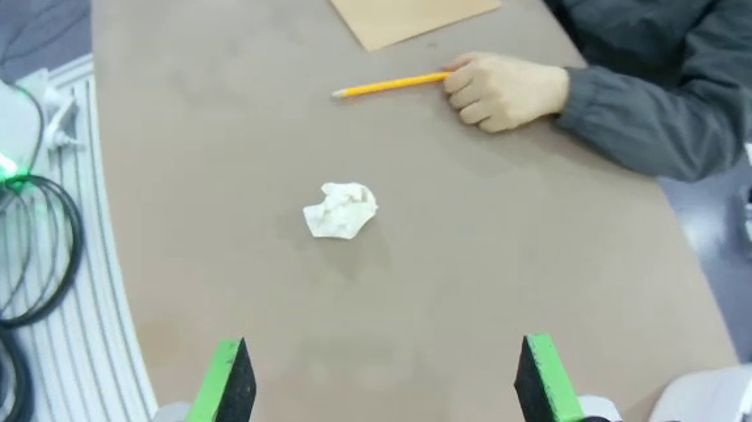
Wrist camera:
Operator: how wide would u say the paper near 349,205 is
(in cm) Just the number.
Robot: 7
Operator: the depth at the orange pencil? (in cm) Just the number.
Robot: 52
Operator: In the actual world, the paper near 349,205 is how far from the orange pencil near 437,77? (in cm) Just the number.
Robot: 19
